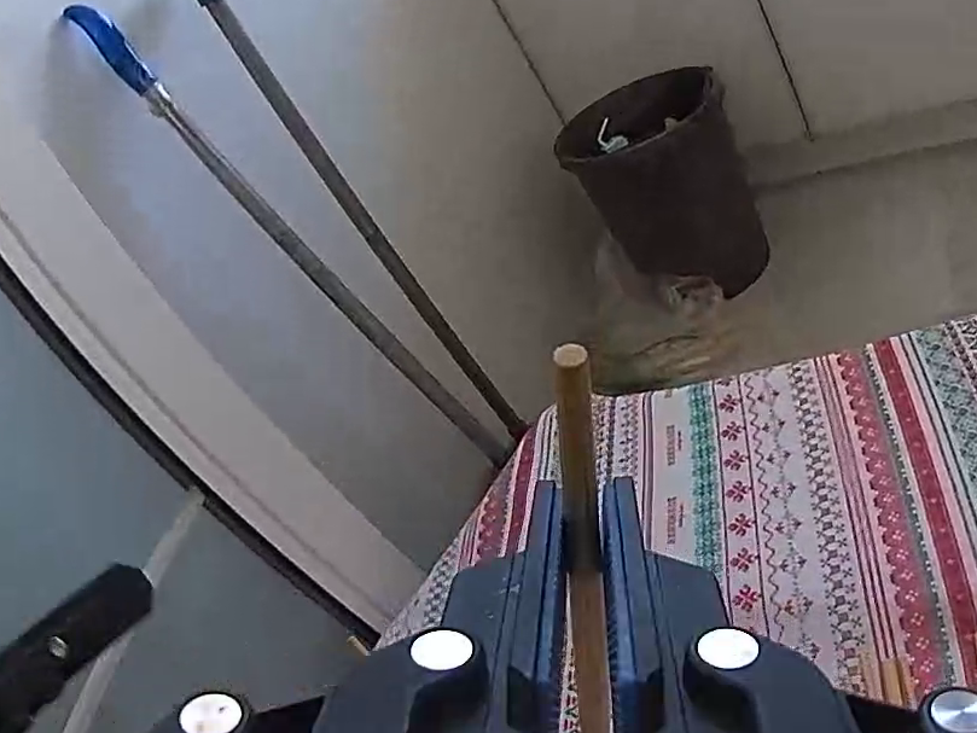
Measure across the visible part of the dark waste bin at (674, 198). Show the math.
Actual size ≈ 21.3 cm
Edge pixels: (599, 213), (743, 170)
Size in the image = √((743 - 599)² + (213 - 170)²) = 150 px
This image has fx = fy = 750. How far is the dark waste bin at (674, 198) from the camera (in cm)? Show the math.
Depth = focal length × actual size / size in the image = 750 × 21.3 / 150 = 106.5 cm
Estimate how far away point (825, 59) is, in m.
1.057
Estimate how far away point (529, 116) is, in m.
1.173
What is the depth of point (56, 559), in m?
0.366
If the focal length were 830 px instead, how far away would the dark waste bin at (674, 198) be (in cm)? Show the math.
Depth = focal length × actual size / size in the image = 830 × 21.3 / 150 = 117.9 cm
